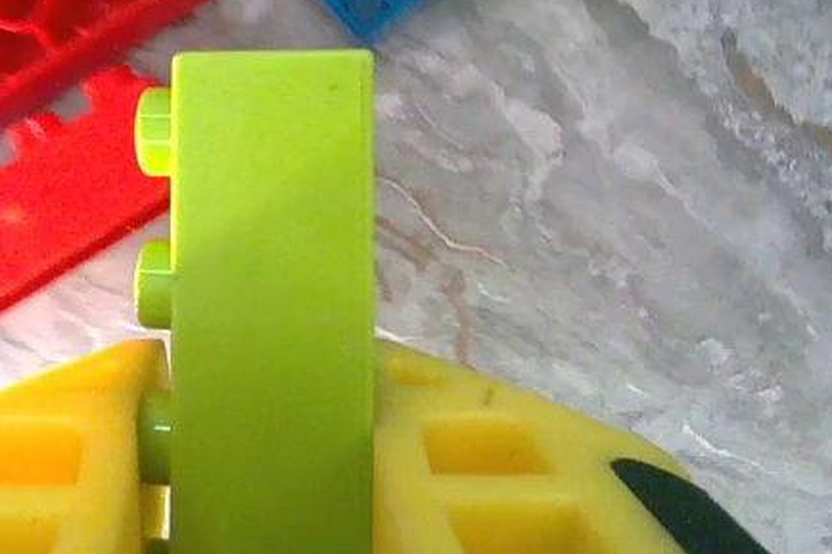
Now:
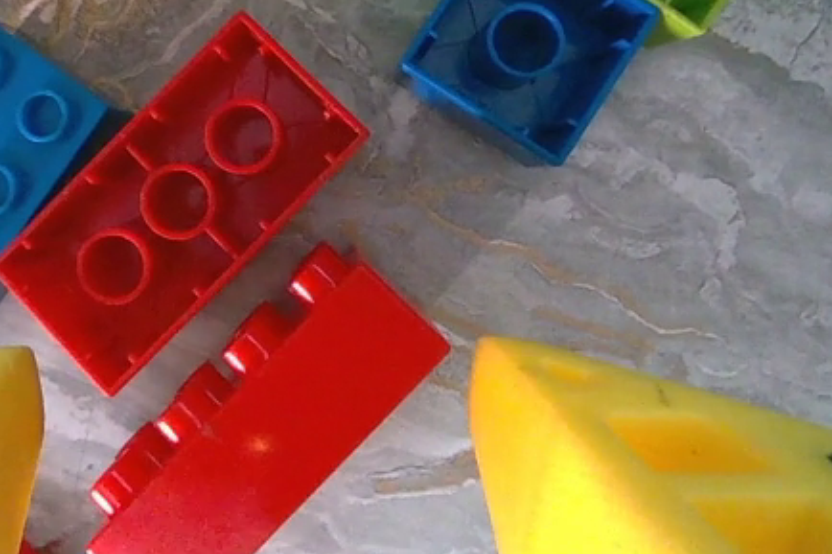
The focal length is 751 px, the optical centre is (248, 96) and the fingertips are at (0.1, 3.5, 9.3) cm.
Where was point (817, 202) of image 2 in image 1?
[638, 159]
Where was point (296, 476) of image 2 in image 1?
[39, 250]
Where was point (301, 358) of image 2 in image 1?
[71, 149]
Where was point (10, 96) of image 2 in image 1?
out of view
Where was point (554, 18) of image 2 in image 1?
out of view
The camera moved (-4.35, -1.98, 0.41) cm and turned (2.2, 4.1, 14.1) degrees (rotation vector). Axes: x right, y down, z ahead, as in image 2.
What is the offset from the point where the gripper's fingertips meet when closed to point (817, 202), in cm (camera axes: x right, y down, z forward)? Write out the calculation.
Match in image 1: (638, 159)
Lens distortion: small
Corrected for the turn = (638, 159) rotated by (-2.2, -4.1, -14.1) degrees = (580, 98)
Parallax in x = 580 - 817 = -237 px
Pixels from centre = 580 - 248 = 332 px
Depth = (focal length * move right - pixels from centre * move ahead) / parallax = (751 * (-4.35) - 332 * 0.41) / (-237) = (-3266.85 - 136.12) / (-237) = -3402.97 / (-237) = 14.4 cm
Right of the camera: about 11.1 cm
Down from the camera: about 2.1 cm
From the fingertips = (right, down, depth) - fingertips = (11.1, 2.1, 14.4) - (0.1, 3.5, 9.3) = (11.0, -1.4, 5.1) cm
Between the fingers? no
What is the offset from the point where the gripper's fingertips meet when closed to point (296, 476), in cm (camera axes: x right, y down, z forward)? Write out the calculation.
Match in image 1: (39, 250)
Lens distortion: small
Corrected for the turn = (39, 250) rotated by (-2.2, -4.1, -14.1) degrees = (27, 338)
Parallax in x = 27 - 296 = -269 px
Pixels from centre = 27 - 248 = -221 px
Depth = (focal length * move right - pixels from centre * move ahead) / parallax = (751 * (-4.35) - (-221) * 0.41) / (-269) = (-3266.85 - (-90.61)) / (-269) = -3176.24 / (-269) = 11.8 cm
Right of the camera = (x - centre x) * depth / focal length = (296 - 248) * 11.8 / 751 = 0.8 cm
Down from the camera = (y - centre y) * depth / focal length = (476 - 96) * 11.8 / 751 = 6.0 cm
From the fingertips = (right, down, depth) - fingertips = (0.8, 6.0, 11.8) - (0.1, 3.5, 9.3) = (0.7, 2.5, 2.5) cm
Between the fingers? no
